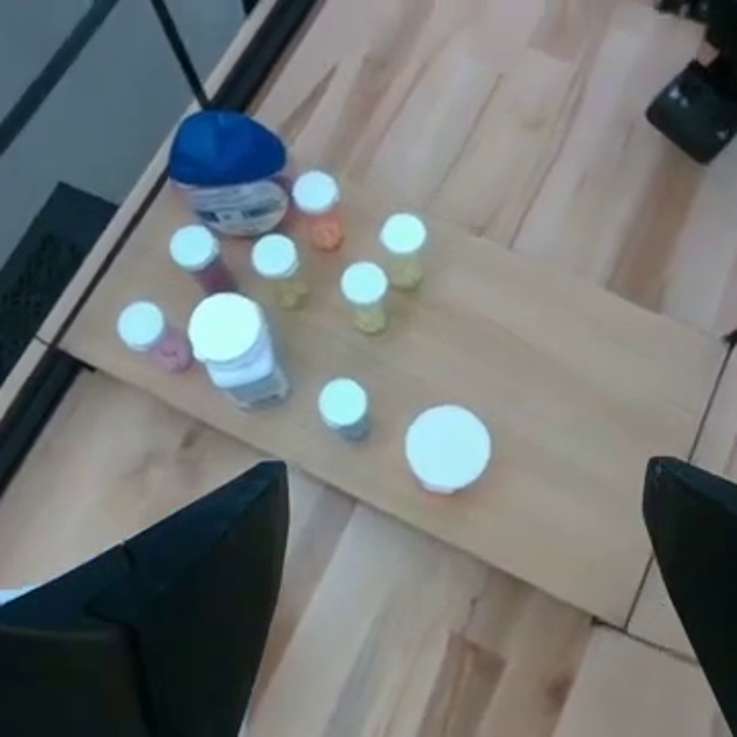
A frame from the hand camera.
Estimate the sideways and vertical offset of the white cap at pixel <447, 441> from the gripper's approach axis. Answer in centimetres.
right 1.1 cm, down 9.8 cm

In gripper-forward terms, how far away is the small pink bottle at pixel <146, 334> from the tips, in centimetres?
26.5 cm

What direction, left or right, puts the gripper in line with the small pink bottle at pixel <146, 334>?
left

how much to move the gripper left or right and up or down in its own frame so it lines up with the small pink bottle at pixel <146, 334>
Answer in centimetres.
left 15.9 cm, down 5.2 cm

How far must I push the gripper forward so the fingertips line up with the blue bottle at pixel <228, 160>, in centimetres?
30.1 cm

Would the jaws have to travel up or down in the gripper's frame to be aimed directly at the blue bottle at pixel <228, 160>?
up

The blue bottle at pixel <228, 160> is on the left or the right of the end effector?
left

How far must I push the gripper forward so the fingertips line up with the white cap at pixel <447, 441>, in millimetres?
224 mm

